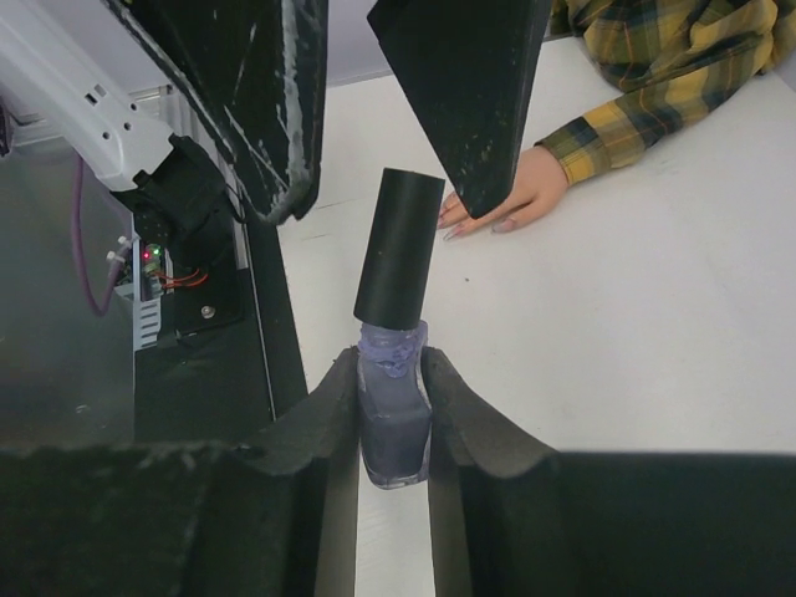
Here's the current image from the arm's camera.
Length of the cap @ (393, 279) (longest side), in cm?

3.6 centimeters

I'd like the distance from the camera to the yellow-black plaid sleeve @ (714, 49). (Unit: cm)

58.8 centimeters

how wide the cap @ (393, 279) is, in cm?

1.5 centimeters

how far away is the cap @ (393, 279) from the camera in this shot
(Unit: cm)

11.1 centimeters

